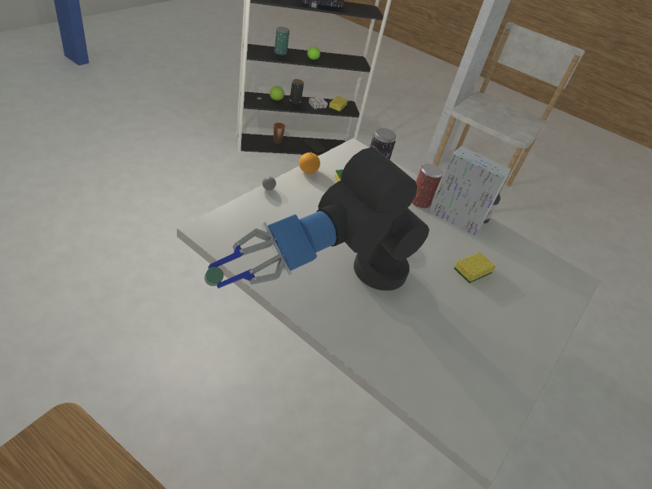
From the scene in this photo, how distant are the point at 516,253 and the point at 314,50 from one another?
1611 millimetres

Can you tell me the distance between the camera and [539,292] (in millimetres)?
1274

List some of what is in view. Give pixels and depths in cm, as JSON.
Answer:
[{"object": "cylinder", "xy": [213, 276], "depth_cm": 83.6}, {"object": "box", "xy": [469, 189], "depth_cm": 133.6}, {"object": "can", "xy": [427, 185], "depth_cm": 139.3}, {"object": "sponge", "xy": [474, 267], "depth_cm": 125.8}]

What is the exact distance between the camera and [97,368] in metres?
1.653

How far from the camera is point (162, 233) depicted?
2.174 meters

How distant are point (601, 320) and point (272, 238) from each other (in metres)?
1.988

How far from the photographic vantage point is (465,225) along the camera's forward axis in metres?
1.399

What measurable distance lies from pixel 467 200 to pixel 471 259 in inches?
7.11

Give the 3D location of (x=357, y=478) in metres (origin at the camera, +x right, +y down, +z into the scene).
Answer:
(0.100, 0.747, 1.538)

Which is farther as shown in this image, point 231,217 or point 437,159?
point 437,159

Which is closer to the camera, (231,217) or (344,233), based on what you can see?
(344,233)

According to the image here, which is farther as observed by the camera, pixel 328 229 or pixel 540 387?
pixel 540 387

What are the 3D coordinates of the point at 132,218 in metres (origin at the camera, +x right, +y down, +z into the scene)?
(-0.888, -0.122, 2.212)

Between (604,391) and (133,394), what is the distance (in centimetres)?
181.5

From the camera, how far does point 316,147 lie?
2.889 meters

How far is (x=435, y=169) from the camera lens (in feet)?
4.586

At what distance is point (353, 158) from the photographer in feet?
3.119

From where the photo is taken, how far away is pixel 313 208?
4.475 ft
